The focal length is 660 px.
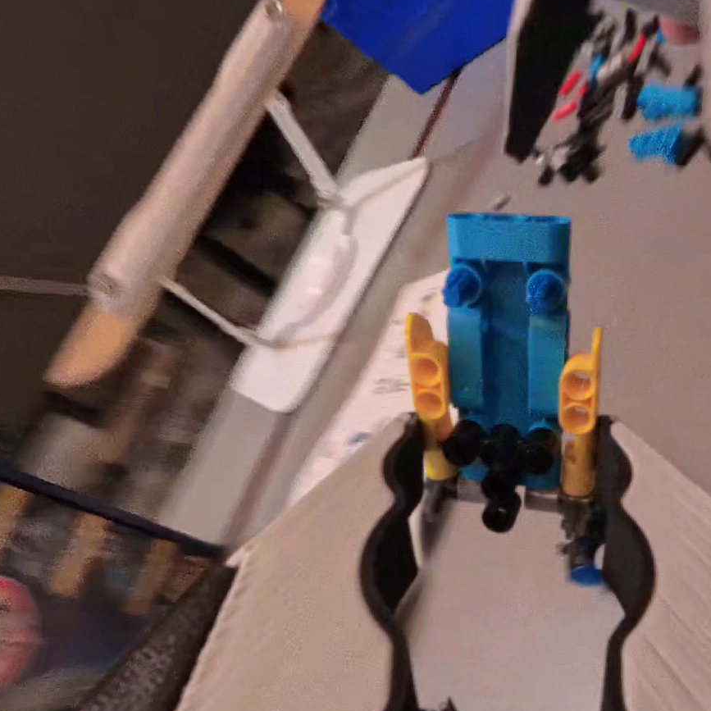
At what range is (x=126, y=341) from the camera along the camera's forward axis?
1.515 ft

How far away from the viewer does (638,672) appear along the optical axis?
6.5 centimetres

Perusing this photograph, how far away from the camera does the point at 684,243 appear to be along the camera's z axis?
255 mm

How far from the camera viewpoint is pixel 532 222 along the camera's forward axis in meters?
0.12

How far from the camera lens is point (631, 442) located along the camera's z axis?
0.11m

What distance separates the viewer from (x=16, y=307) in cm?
45.2

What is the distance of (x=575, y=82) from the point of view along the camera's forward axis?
1.342 ft

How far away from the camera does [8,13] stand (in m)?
0.47

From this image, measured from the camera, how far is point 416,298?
43.3 centimetres
